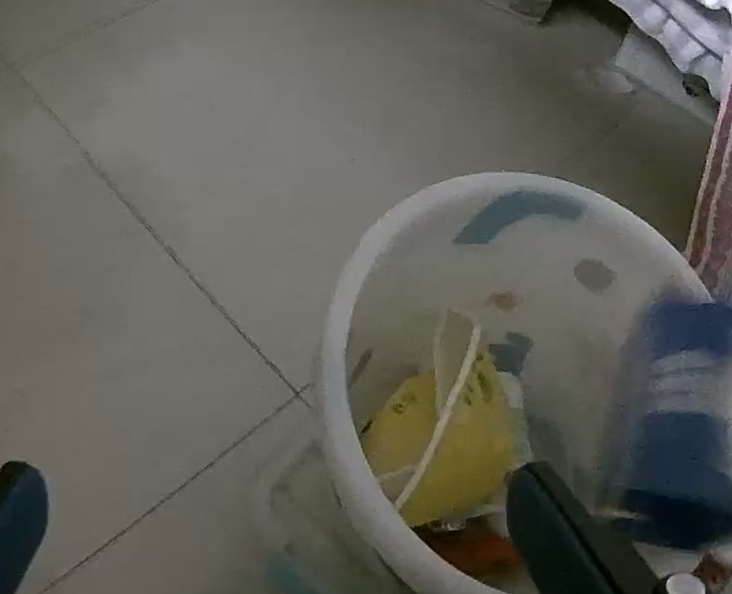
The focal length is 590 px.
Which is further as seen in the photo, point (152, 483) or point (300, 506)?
point (152, 483)

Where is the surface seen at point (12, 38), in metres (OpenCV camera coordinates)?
(-0.485, -0.376, 0.659)

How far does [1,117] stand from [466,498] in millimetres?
666

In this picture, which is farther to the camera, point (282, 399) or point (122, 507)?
point (282, 399)

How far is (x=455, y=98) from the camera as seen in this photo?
2.368 feet

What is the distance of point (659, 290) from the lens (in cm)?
25.3

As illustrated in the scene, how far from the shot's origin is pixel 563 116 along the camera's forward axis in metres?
0.751

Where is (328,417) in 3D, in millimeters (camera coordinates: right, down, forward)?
(-11, 38, 184)

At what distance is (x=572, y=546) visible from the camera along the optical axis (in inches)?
3.40

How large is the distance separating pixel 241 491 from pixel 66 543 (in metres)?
0.155

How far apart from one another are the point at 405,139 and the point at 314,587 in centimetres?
50.6

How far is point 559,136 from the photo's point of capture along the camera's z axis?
72.8cm

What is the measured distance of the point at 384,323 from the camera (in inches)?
11.84

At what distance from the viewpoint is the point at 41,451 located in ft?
1.425

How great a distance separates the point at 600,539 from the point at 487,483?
20.4cm

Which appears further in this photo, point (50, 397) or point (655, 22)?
point (655, 22)

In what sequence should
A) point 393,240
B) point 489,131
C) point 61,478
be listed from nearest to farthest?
point 393,240
point 61,478
point 489,131

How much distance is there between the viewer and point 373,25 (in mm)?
769

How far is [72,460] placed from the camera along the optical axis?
437mm

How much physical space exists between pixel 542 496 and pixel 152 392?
440 millimetres

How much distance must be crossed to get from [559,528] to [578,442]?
27.4 cm

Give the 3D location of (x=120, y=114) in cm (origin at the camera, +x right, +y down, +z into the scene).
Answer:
(-28.2, -21.7, 61.8)

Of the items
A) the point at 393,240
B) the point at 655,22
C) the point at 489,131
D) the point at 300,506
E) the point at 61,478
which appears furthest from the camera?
the point at 489,131
